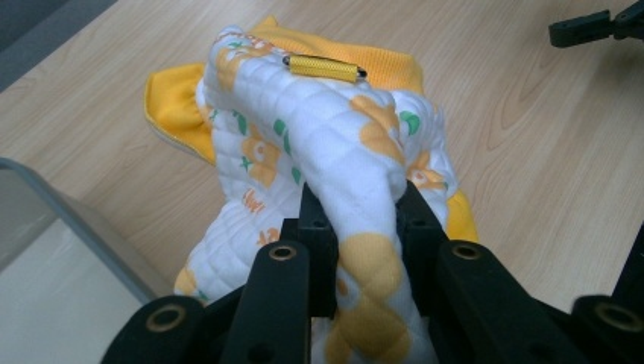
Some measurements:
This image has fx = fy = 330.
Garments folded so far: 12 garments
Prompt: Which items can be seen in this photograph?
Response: A black gripper, a patterned quilted fabric item, a small yellow cylindrical object, a pale container, a wood-grain surface and a partly visible black object can be seen.

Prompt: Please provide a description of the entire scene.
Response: A black gripper is holding a piece of quilted fabric with a printed pattern and solid yellow-orange sections above a light wood-grain surface. A pale container with a grey rim stands at the left, and part of a black object is visible at the upper right.

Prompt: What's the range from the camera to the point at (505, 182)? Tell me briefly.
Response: The point at (505, 182) lies at roughly 11.6 inches from the camera.

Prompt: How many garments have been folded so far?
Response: So far, 12 garments have been folded.

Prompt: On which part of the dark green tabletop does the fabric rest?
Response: The tabletop is light wood-coloured, not dark green.

